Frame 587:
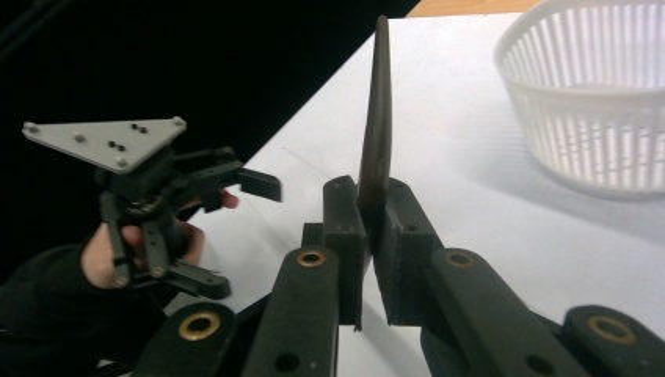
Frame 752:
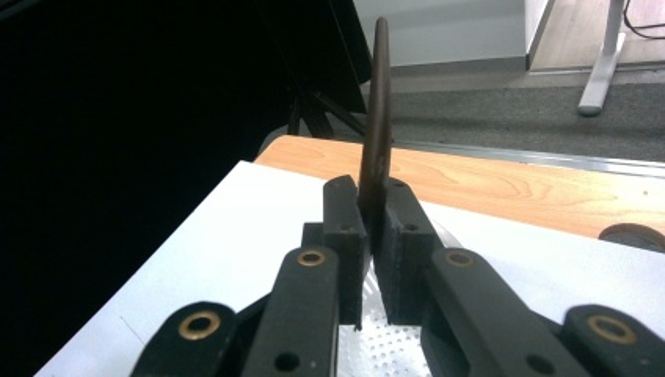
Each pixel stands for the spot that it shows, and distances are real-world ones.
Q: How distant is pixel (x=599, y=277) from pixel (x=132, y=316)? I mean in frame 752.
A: 52.1 centimeters
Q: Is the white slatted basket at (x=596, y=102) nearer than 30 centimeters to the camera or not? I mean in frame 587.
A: yes
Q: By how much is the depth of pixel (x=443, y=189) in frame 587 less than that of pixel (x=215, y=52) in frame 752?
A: 88.1 centimeters
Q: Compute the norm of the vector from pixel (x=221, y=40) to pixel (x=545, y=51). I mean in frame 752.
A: 136.1 centimeters
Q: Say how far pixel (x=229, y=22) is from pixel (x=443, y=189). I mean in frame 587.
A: 95.9 centimeters
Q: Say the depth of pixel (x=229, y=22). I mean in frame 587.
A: 102.2 centimeters
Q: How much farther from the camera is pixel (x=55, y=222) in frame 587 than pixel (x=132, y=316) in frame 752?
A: 51.0 centimeters
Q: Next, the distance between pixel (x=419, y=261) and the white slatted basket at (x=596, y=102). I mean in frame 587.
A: 17.0 centimeters
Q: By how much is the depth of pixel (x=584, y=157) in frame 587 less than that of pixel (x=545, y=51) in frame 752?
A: 127.3 centimeters
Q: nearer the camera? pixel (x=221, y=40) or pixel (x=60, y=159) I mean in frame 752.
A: pixel (x=60, y=159)
